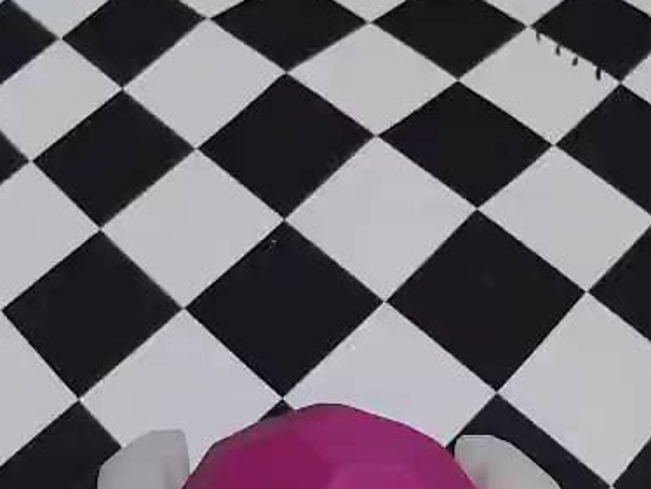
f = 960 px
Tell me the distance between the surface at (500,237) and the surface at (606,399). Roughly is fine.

Around 29 millimeters

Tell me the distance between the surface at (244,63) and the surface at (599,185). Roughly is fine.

Around 62 millimeters

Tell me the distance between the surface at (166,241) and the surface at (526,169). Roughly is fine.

Around 56 millimeters

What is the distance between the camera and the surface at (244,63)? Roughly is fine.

Around 160 millimeters

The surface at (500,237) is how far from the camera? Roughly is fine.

Around 138 millimeters

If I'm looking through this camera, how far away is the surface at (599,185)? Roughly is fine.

Around 143 millimeters

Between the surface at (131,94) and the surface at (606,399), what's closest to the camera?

The surface at (606,399)

